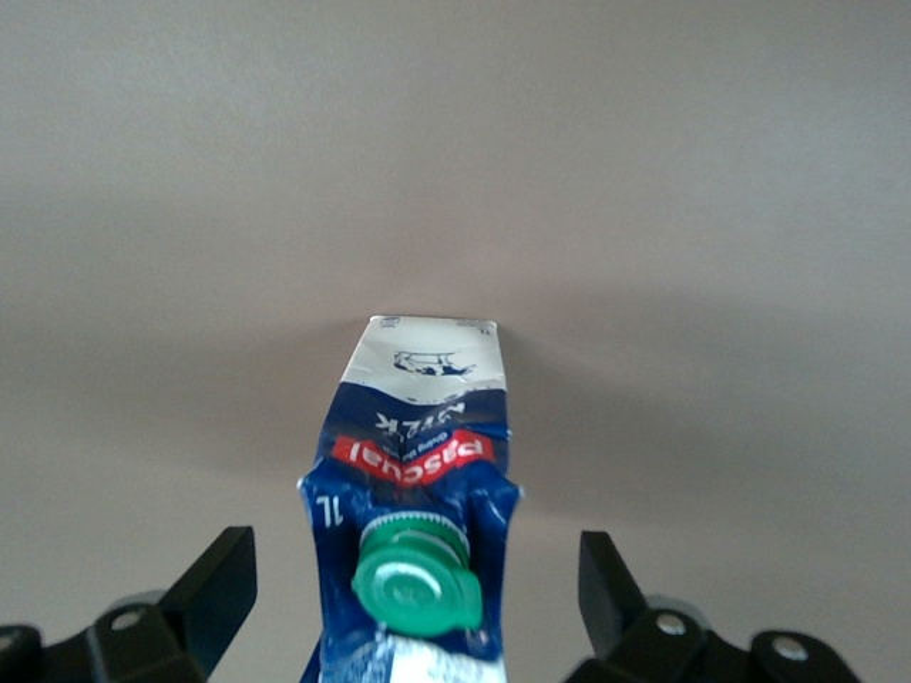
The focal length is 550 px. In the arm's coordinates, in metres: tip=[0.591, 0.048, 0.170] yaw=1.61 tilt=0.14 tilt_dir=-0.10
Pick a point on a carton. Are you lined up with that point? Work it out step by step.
Carton: at (413, 426)
Spot straight below the gripper: (422, 544)
Gap right in the picture ≈ -0.005 m
Gap up in the picture ≈ 0.022 m
Picture right, in the arm's axes = (cos(yaw), sin(yaw)) = (cos(1.61), sin(1.61)) = (-0.039, 0.999)
Picture up, in the arm's axes = (-sin(yaw), cos(yaw)) = (-0.999, -0.039)
Move = gap right * picture right + gap up * picture up = -0.005 * (-0.039, 0.999) + 0.022 * (-0.999, -0.039) = (-0.022, -0.006) m
New position = tip + move = (0.591, 0.048) + (-0.022, -0.006) = (0.569, 0.042) m
Distance to move = sqrt((-0.022)^2 + (-0.006)^2) = 0.023 m
Lined up (within 0.02 m)? 0.023 >= 0.02, so no
